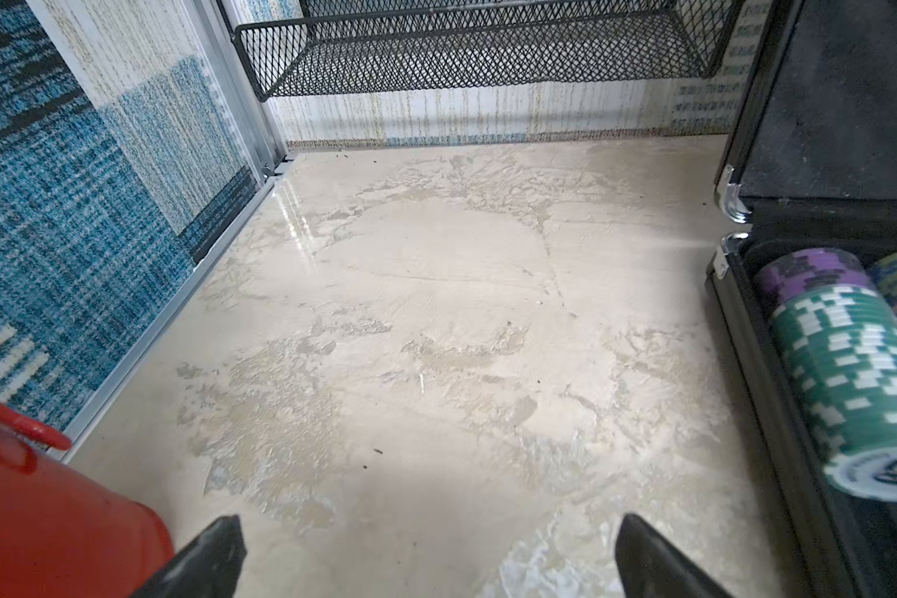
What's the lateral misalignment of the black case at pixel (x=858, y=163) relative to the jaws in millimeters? right: 217
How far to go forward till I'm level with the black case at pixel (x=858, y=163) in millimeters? 141
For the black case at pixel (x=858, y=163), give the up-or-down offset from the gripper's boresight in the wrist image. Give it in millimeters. up: 64
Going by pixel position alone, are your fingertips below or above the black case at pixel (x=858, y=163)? below
